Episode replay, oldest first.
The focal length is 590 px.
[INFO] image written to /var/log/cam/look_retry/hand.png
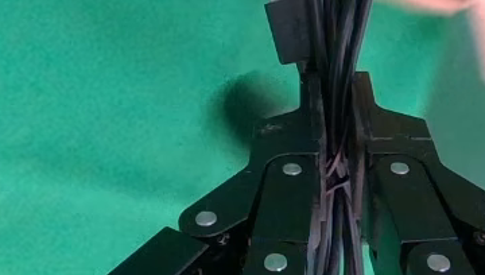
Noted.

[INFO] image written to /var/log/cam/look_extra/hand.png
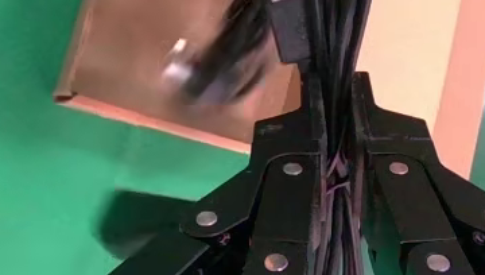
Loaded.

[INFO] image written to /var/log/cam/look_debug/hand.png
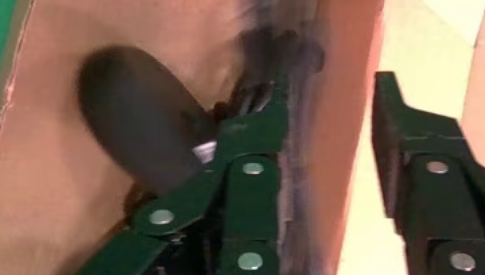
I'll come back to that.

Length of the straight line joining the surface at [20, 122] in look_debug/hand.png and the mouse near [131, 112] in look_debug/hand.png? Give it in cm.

4.8 cm or so.

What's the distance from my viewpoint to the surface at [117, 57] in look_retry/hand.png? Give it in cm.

The surface at [117, 57] in look_retry/hand.png sits about 33.0 cm away.

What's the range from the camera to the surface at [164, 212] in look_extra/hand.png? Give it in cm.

The depth is 42.0 cm.

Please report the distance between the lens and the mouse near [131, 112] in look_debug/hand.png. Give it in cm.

The mouse near [131, 112] in look_debug/hand.png sits about 27.4 cm away.

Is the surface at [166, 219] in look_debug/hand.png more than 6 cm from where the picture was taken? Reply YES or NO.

YES

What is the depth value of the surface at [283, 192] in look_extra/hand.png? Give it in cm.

Somewhere near 10.9 cm.

